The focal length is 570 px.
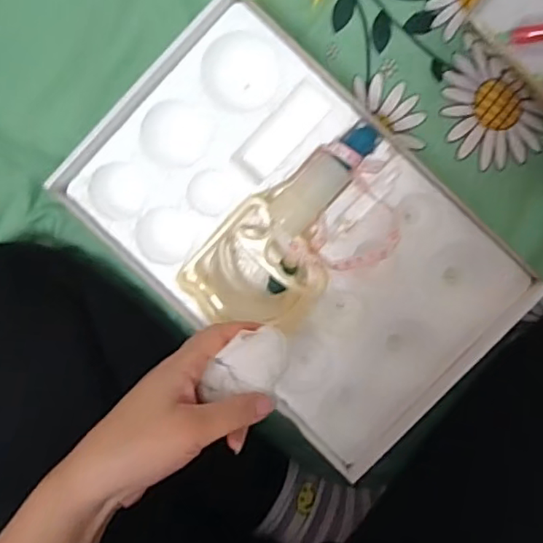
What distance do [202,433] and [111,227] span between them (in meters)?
0.208

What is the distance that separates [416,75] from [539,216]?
0.541 feet

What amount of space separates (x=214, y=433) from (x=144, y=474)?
44mm

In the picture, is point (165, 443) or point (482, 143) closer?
point (165, 443)

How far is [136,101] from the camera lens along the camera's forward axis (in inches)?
18.13

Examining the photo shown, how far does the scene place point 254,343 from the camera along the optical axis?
38.4 centimetres

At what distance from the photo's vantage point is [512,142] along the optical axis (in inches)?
19.27

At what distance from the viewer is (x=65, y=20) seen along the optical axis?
1.660 feet

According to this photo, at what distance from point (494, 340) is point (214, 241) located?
0.777ft

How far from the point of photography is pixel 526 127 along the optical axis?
0.488 metres

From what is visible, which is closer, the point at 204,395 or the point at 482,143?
the point at 204,395

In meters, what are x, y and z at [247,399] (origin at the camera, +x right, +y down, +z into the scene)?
(-0.013, 0.077, 0.363)

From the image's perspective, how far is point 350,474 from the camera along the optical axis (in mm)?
475

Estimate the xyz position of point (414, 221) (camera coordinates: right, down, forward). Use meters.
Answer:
(0.128, -0.047, 0.497)

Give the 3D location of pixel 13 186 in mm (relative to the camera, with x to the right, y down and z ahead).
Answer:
(-228, -79, 520)

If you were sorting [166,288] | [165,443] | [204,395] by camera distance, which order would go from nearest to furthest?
[165,443], [204,395], [166,288]

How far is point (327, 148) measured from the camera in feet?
1.435

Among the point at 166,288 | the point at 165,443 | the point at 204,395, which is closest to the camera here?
the point at 165,443

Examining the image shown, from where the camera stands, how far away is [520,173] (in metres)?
0.492

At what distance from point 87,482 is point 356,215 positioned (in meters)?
0.286

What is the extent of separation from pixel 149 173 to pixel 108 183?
3.5 centimetres

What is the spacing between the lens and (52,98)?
51.2 cm
